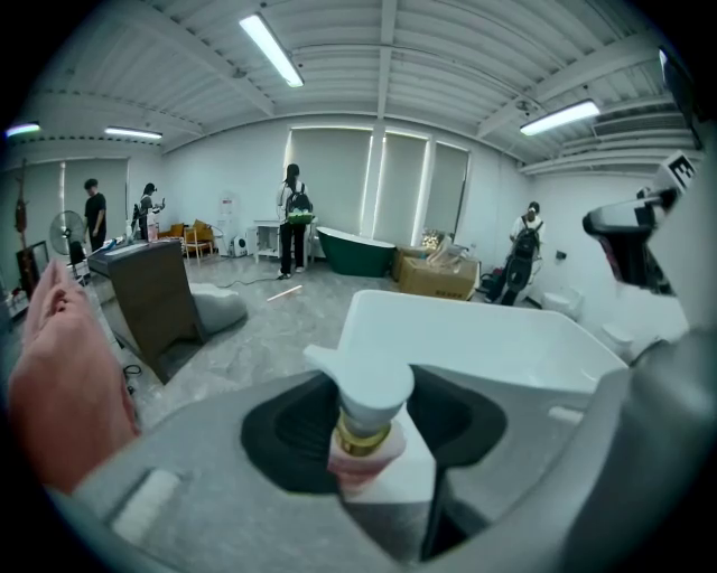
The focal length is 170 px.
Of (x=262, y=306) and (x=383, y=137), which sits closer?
(x=262, y=306)

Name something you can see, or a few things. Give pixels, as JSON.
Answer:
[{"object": "collar", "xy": [360, 443]}]

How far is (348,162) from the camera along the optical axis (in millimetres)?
2534

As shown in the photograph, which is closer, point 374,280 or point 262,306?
point 262,306

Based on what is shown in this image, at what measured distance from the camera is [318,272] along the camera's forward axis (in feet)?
8.227

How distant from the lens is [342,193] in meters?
2.731

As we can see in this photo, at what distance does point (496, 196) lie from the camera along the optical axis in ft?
8.438

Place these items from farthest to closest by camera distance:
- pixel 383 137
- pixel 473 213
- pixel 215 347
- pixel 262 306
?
pixel 473 213, pixel 383 137, pixel 262 306, pixel 215 347

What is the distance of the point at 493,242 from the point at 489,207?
2.276 ft

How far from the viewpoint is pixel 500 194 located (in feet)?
8.364

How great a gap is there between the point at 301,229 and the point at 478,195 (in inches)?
124.19

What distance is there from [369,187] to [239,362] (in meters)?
2.921

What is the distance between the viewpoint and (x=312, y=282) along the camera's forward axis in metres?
2.124

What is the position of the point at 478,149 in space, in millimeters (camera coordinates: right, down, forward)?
(2066, -2496, 2285)

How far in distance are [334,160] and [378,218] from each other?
1.292m

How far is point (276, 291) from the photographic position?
1.771m

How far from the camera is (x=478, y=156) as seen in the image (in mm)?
2333

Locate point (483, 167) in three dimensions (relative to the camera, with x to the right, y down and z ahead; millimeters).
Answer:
(2162, -2178, 2404)
